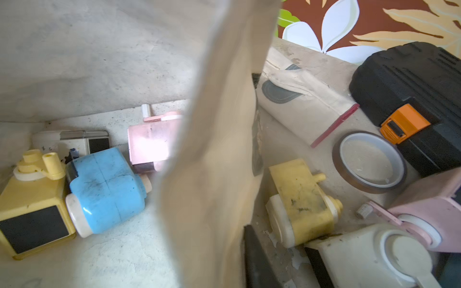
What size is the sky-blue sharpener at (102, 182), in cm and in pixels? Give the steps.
True size ≈ 8.5 cm
Edges: (90, 154), (120, 222)
Apparent size = √((120 − 90)² + (222 − 154)²) = 74 px
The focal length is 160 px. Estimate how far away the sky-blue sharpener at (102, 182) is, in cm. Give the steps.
Depth = focal length × true size / apparent size = 160 × 8.5 / 74 = 18.4 cm
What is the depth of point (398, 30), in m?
0.301
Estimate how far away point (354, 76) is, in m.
0.300
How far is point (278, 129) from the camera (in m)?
0.287
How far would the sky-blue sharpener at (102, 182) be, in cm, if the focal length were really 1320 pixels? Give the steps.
Depth = focal length × true size / apparent size = 1320 × 8.5 / 74 = 151.6 cm
